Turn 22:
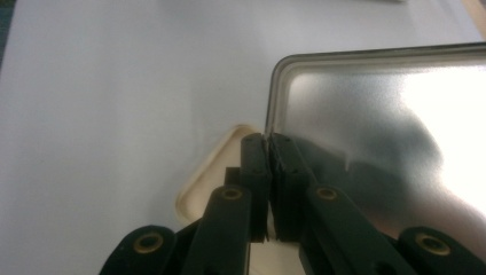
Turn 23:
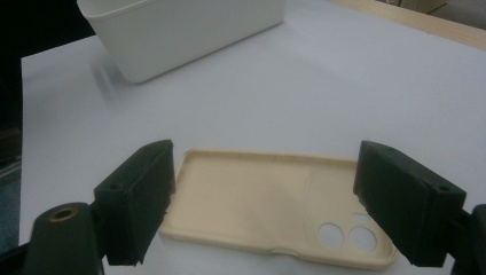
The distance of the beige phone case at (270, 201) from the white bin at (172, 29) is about 242 mm.
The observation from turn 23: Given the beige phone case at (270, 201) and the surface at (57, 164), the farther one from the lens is the surface at (57, 164).
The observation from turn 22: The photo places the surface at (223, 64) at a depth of 208 mm.
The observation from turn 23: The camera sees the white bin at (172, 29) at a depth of 308 mm.
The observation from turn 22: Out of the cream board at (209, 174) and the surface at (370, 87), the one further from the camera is the cream board at (209, 174).
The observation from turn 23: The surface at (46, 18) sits 542 mm from the camera.
